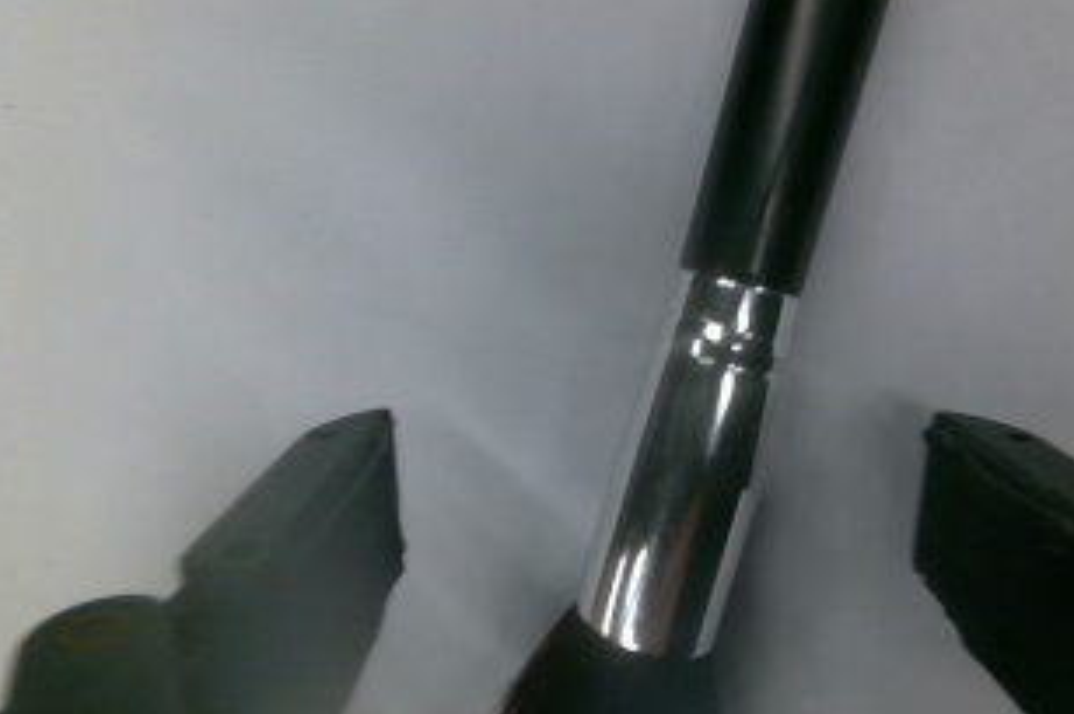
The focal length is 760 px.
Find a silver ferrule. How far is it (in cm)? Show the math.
Pixel: (669, 537)
Edge pixels: (639, 648), (741, 284)
Size in pixels = sqrt((741 - 639)^2 + (648 - 284)^2) = 378 px
Physical size: about 5.0 cm
Depth = focal length * physical size / size in pixels = 760 * 5.0 / 378 = 10.1 cm
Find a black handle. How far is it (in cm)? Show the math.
Pixel: (809, 33)
Edge pixels: (723, 111), (840, 145)
Size in pixels = sqrt((840 - 723)^2 + (145 - 111)^2) = 122 px
Physical size: about 1.5 cm
Depth = focal length * physical size / size in pixels = 760 * 1.5 / 122 = 9.3 cm
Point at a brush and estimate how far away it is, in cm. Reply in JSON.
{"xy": [610, 712], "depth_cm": 10.1}
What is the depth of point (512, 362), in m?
0.119
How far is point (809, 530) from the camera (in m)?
0.115
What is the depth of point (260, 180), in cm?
12.0
